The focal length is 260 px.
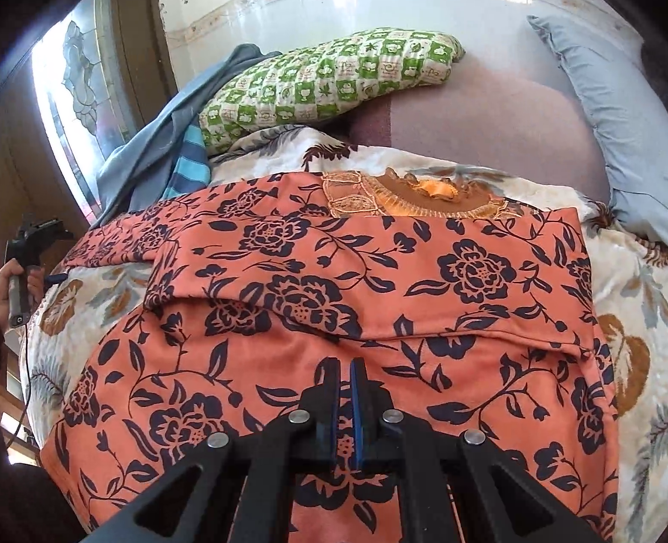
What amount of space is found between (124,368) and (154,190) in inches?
16.47

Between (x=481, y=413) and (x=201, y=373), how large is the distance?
19.7cm

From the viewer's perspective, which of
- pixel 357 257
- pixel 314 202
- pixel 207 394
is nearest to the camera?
pixel 207 394

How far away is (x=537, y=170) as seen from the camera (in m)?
0.343

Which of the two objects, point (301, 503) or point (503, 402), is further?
point (503, 402)

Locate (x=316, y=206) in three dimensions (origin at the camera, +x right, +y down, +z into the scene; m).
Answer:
(-0.020, -0.077, 0.306)

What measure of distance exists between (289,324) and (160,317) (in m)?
0.130

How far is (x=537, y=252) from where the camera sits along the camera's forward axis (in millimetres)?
212

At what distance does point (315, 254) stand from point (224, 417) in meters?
0.152

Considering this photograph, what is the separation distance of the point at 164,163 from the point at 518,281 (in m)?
0.623

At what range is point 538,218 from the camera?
0.228 m

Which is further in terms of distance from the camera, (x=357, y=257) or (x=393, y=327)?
(x=357, y=257)

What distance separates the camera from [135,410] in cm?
13.9

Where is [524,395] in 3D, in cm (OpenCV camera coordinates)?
(13.2, 8.2, 13.1)

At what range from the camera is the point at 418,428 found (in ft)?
0.196

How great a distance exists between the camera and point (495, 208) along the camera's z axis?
10.73 inches

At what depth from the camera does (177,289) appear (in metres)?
0.189

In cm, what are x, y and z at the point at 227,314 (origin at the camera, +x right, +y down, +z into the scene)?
(-8.8, 3.4, 20.5)

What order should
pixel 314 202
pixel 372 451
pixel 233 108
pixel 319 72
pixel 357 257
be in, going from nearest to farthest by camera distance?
pixel 372 451
pixel 357 257
pixel 314 202
pixel 319 72
pixel 233 108

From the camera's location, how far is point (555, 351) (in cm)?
14.7

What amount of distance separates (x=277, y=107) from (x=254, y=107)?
0.158ft

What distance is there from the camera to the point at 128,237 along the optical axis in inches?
13.88

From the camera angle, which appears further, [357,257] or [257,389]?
[357,257]
